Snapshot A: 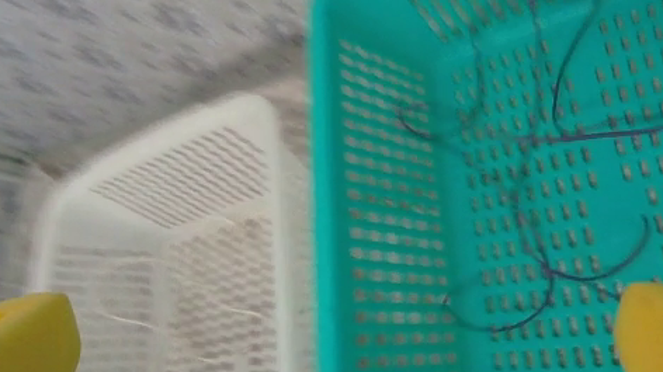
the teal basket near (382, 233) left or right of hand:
right
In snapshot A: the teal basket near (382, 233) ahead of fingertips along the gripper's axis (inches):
6.9
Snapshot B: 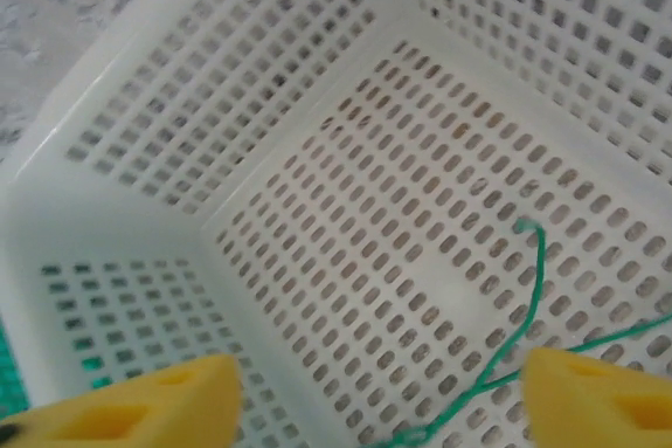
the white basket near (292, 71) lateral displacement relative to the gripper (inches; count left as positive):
1.9
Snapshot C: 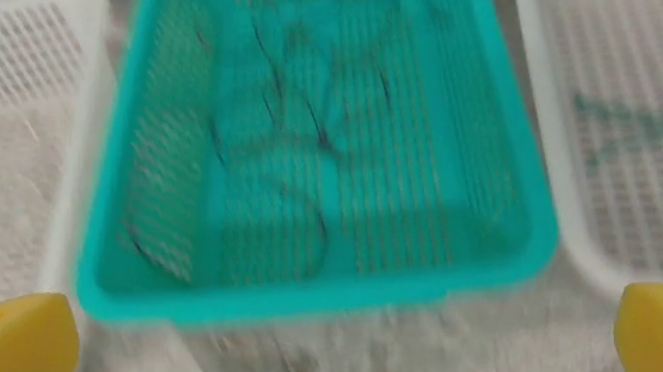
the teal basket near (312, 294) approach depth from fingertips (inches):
5.5
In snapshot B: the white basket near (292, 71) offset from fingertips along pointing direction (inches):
7.8
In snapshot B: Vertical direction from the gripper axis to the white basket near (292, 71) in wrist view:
up
